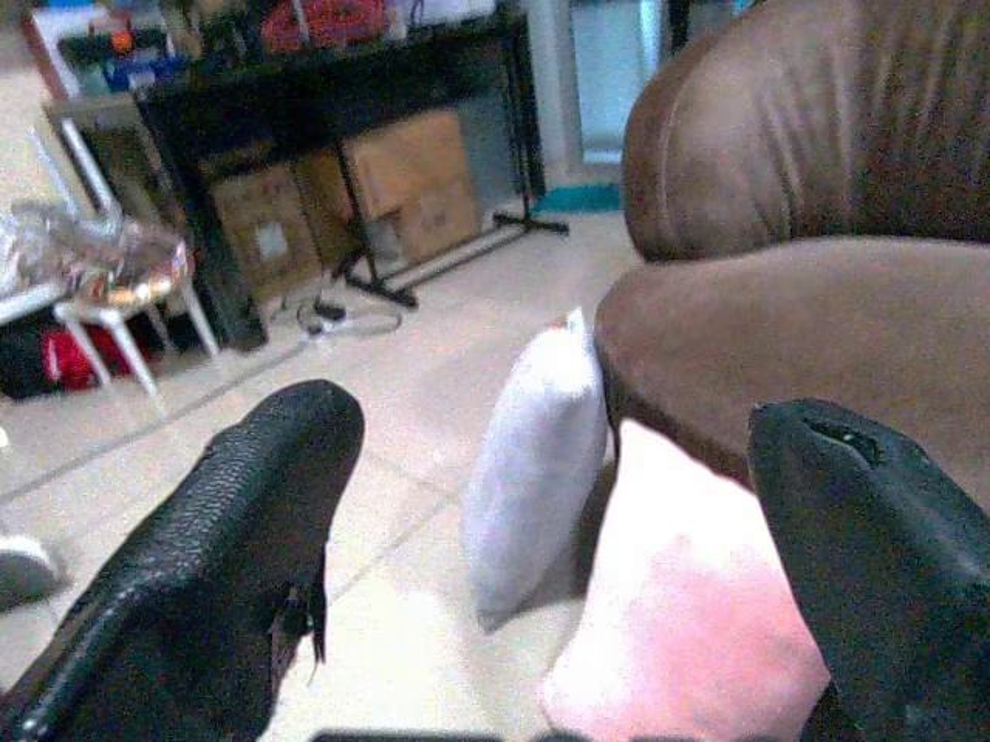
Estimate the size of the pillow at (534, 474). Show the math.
Real size: about 46.0 cm
Opposite edges: (481, 624), (587, 327)
Apparent size = sqrt((587 - 481)^2 + (624 - 327)^2) = 315 px
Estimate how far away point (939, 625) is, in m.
0.06
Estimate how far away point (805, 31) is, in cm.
87.5
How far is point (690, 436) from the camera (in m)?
0.67
